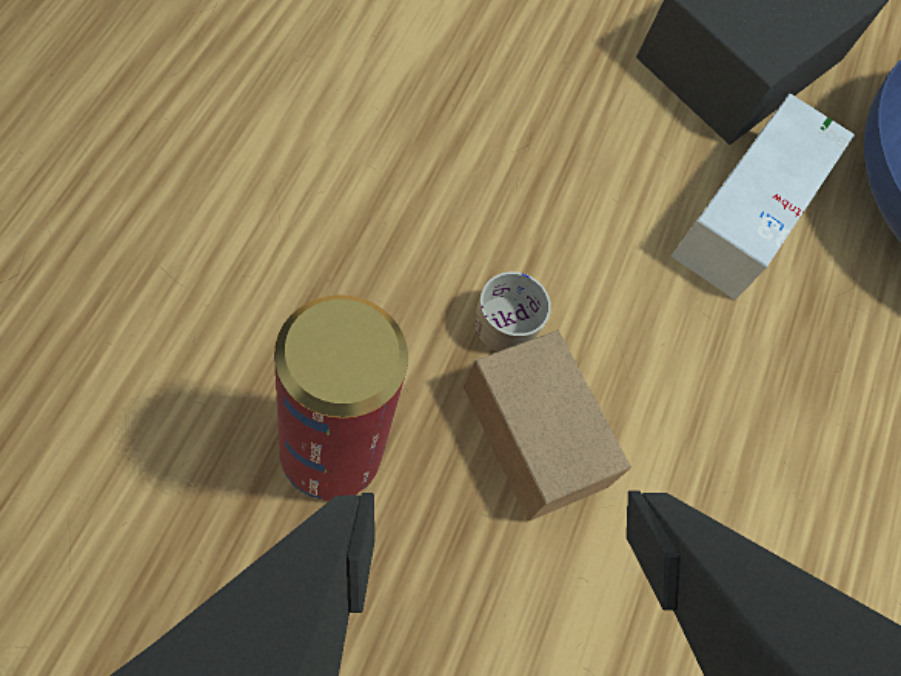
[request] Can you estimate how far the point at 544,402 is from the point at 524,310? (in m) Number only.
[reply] 0.077
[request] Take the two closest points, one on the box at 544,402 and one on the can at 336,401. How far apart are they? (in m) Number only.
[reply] 0.055
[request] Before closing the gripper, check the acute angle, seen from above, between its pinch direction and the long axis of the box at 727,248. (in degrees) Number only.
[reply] 54
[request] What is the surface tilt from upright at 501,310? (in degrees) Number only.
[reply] 90
